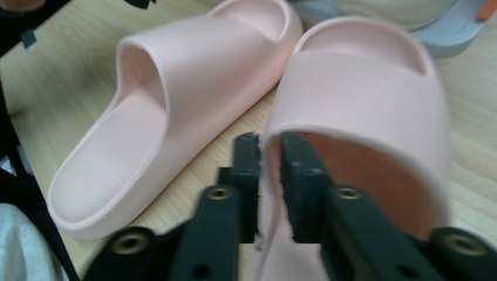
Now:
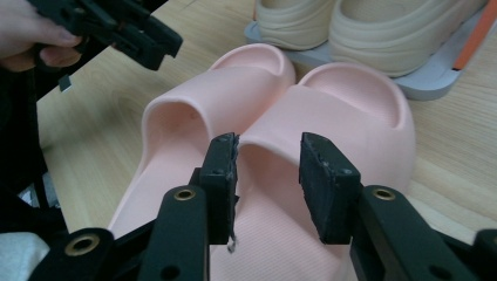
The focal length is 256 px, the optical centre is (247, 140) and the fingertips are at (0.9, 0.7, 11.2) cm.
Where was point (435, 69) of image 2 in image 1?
[455, 20]
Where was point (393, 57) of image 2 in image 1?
[410, 6]
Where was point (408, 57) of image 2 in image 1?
[427, 6]
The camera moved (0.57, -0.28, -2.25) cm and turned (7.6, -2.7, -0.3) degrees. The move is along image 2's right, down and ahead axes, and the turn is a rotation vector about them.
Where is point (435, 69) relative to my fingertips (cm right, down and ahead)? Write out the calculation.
Same point in image 1: (455, 20)
Lens distortion: small
Without the rotation = (455, 20) rotated by (-7.6, 2.7, 0.3) degrees = (465, 57)
Parallax in x = 465 - 435 = 30 px
Pixels from centre = 465 - 247 = 218 px
Depth = (focal length * move right - pixels from centre * move ahead) / parallax = (256 * 0.57 - 218 * (-2.25)) / 30 = (145.92 - (-490.5)) / 30 = 636.42 / 30 = 21.2 cm
Right of the camera = (x - centre x) * depth / focal length = (435 - 247) * 21.2 / 256 = 15.6 cm
Down from the camera = (y - centre y) * depth / focal length = (69 - 140) * 21.2 / 256 = -5.9 cm
From the fingertips = (right, down, depth) - fingertips = (15.6, -5.9, 21.2) - (0.9, 0.7, 11.2) = (14.7, -6.6, 10.0) cm
If I closed now, would that point be between the fingertips? no
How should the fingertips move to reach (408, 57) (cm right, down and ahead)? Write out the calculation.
Same point in image 1: (427, 6)
Lens distortion: small
Without the rotation = (427, 6) rotated by (-7.6, 2.7, 0.3) degrees = (435, 44)
Parallax in x = 435 - 408 = 27 px
Pixels from centre = 435 - 247 = 188 px
Depth = (focal length * move right - pixels from centre * move ahead) / parallax = (256 * 0.57 - 188 * (-2.25)) / 27 = (145.92 - (-423)) / 27 = 568.92 / 27 = 21.1 cm
Right of the camera = (x - centre x) * depth / focal length = (408 - 247) * 21.1 / 256 = 13.3 cm
Down from the camera = (y - centre y) * depth / focal length = (57 - 140) * 21.1 / 256 = -6.8 cm
From the fingertips = (right, down, depth) - fingertips = (13.3, -6.8, 21.1) - (0.9, 0.7, 11.2) = (12.4, -7.5, 9.9) cm
If I closed now, would that point be between the fingertips? no
